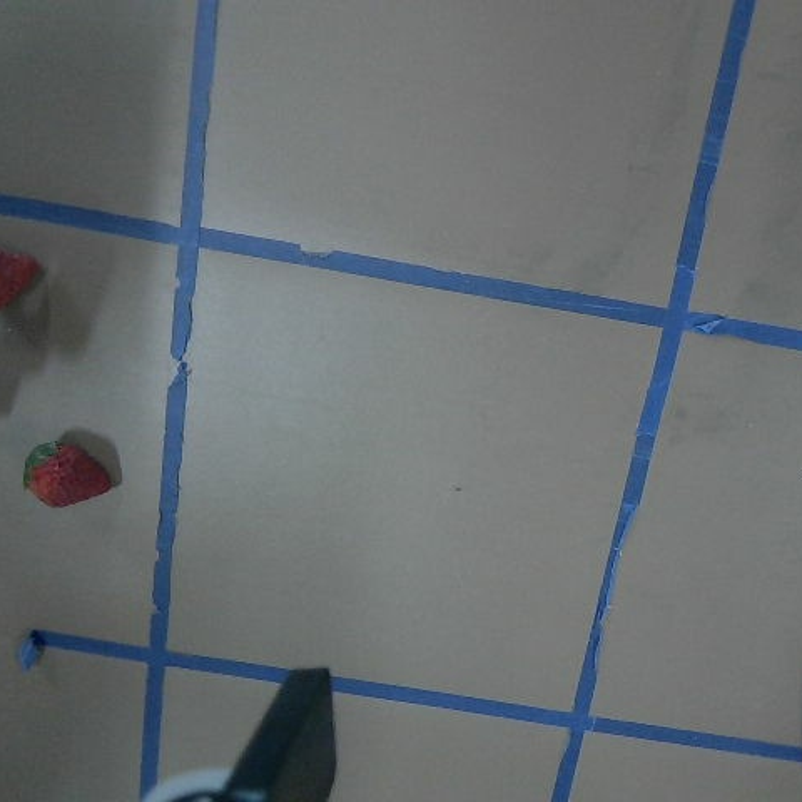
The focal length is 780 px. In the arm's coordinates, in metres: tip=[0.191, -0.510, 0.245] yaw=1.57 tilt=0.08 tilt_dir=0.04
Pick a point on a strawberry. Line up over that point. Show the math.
Strawberry: at (62, 475)
Going straight down, the gripper lands at: (531, 427)
Offset right in the picture ≈ -0.232 m
Offset up in the picture ≈ -0.013 m
Picture right, in the arm's axes = (cos(yaw), sin(yaw)) = (cos(1.57), sin(1.57)) = (0.001, 1.000)
Picture up, in the arm's axes = (-sin(yaw), cos(yaw)) = (-1.000, 0.001)
Move = offset right × picture right + offset up × picture up = -0.232 × (0.001, 1.000) + (-0.013) × (-1.000, 0.001) = (0.013, -0.232) m
Target = tip + move = (0.191, -0.510) + (0.013, -0.232) = (0.204, -0.742) m
Distance to move = √(0.013² + (-0.232)²) = 0.232 m
Lined up before the move (within 0.02 m)? 0.232 ≥ 0.02, so no
